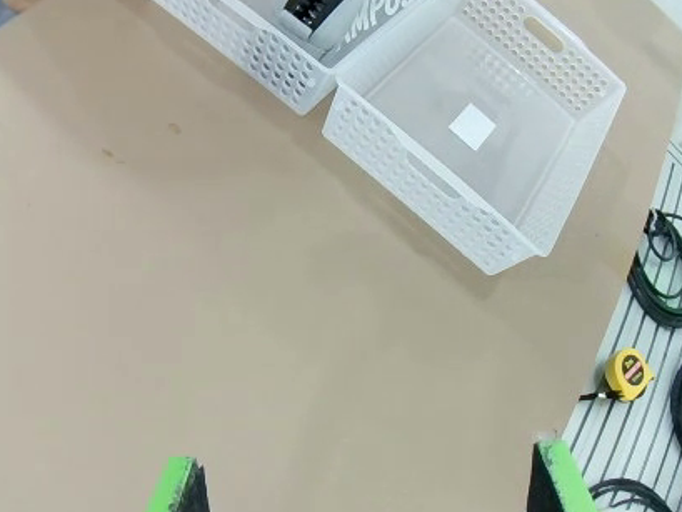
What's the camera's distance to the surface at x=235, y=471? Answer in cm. 37.7
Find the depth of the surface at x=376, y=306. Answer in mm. 461
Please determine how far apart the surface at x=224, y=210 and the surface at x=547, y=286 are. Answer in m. 0.295
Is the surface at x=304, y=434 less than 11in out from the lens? nope
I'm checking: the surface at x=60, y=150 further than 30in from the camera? nope
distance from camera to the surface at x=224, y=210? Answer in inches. 17.7
